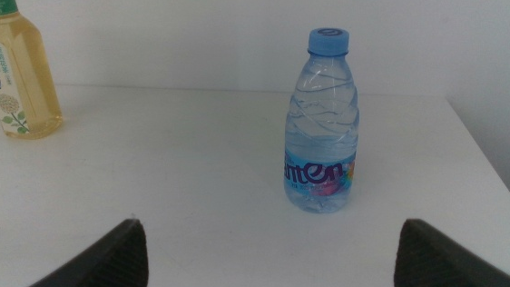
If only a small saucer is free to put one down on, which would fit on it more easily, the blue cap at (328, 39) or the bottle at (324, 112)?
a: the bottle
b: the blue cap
b: the blue cap

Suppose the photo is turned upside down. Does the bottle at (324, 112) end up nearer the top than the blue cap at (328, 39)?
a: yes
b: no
a: yes

